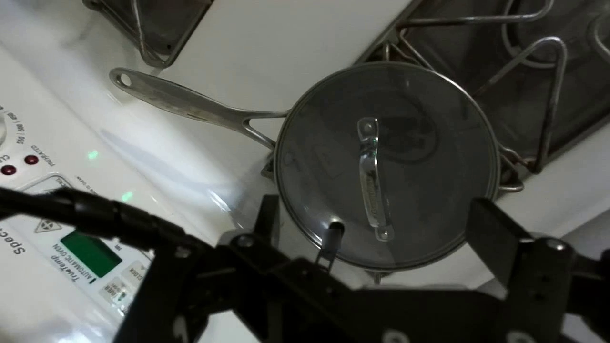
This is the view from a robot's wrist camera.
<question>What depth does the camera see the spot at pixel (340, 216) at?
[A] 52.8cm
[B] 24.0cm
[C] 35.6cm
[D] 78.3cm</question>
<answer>[C]</answer>
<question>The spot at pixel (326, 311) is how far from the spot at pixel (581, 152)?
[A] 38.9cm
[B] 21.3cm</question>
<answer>[A]</answer>
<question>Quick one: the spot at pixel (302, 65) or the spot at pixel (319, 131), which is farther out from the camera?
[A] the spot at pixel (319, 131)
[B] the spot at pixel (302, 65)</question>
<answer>[B]</answer>
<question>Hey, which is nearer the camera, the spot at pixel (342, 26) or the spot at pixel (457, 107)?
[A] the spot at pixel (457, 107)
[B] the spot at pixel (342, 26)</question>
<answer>[A]</answer>
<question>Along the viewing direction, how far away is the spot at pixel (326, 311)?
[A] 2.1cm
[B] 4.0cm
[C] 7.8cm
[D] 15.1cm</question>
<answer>[C]</answer>
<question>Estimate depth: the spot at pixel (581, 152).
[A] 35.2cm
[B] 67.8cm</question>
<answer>[A]</answer>
